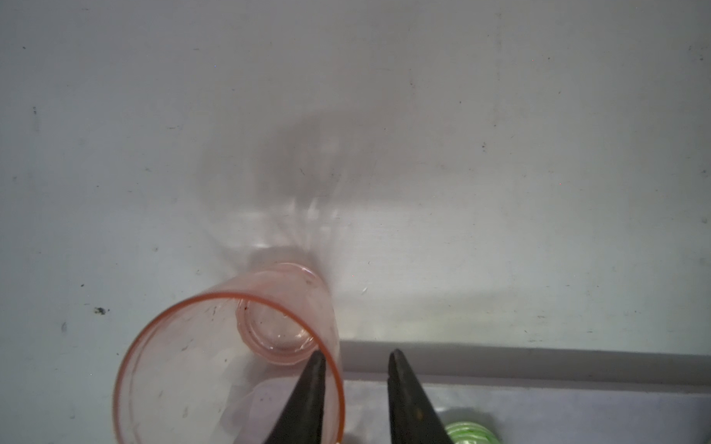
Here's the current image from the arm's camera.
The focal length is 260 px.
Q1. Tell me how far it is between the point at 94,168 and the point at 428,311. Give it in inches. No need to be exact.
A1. Roughly 8 inches.

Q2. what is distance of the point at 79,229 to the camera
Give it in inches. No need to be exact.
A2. It's 6 inches away.

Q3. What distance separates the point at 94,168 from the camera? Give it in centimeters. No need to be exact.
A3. Approximately 15 centimeters.

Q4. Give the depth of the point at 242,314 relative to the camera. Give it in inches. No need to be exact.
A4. 6 inches or so.

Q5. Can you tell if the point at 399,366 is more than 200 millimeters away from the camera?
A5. no

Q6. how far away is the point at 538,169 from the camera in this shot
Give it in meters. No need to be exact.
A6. Maybe 0.16 meters.

